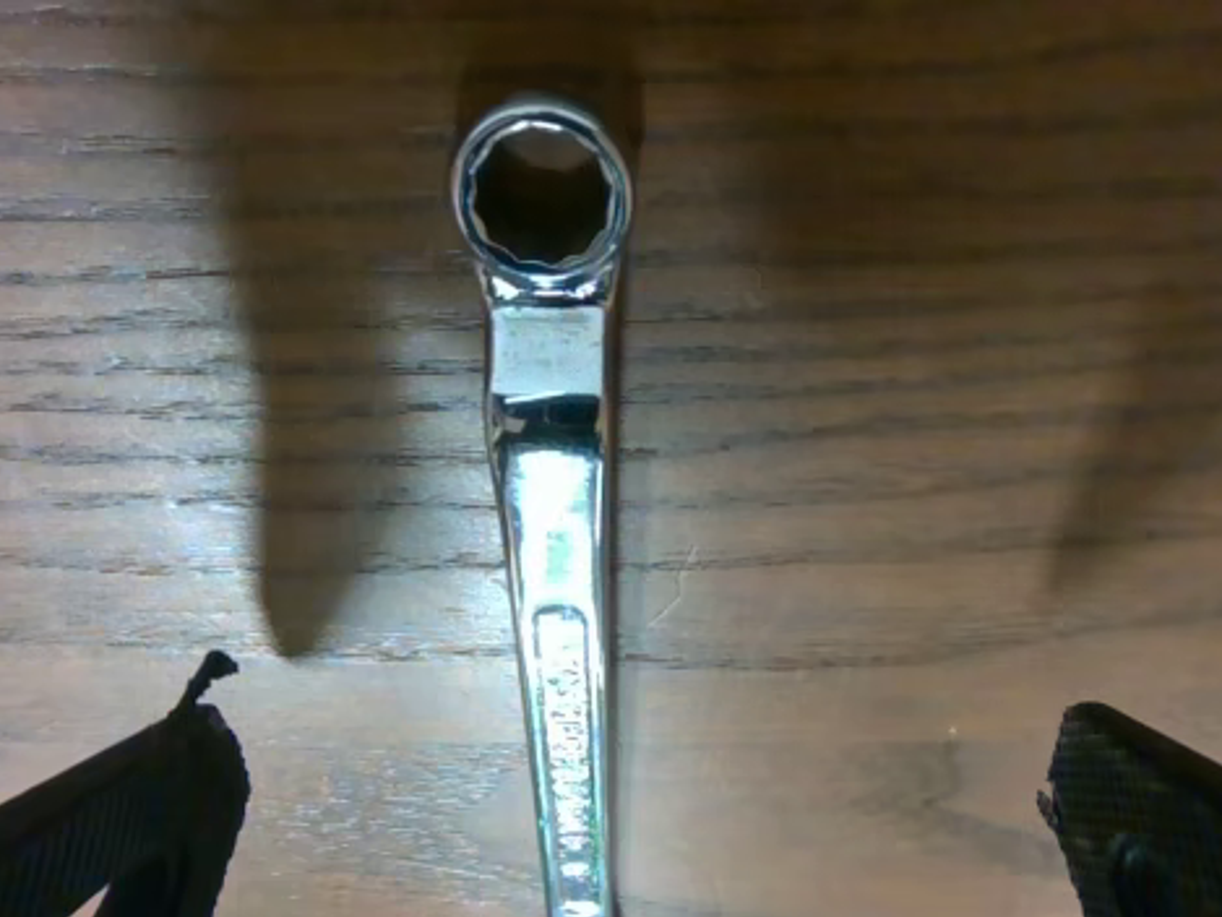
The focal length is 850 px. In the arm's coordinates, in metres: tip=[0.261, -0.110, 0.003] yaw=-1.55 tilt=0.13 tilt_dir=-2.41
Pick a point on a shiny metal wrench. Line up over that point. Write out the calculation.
Shiny metal wrench: pixel (538, 181)
Spot straight below the gripper: (627, 666)
Offset right in the picture ≈ -0.009 m
Offset up in the picture ≈ 0.062 m
Picture right, in the arm's axes = (cos(yaw), sin(yaw)) = (cos(-1.55), sin(-1.55)) = (0.021, -1.000)
Picture up, in the arm's axes = (-sin(yaw), cos(yaw)) = (1.000, 0.021)
Move = offset right × picture right + offset up × picture up = -0.009 × (0.021, -1.000) + 0.062 × (1.000, 0.021) = (0.062, 0.010) m
Goal = tip + move = (0.261, -0.110) + (0.062, 0.010) = (0.323, -0.100) m
Distance to move = √(0.062² + 0.010²) = 0.063 m
Already lined up (within 0.02 m)? 0.063 ≥ 0.02, so no
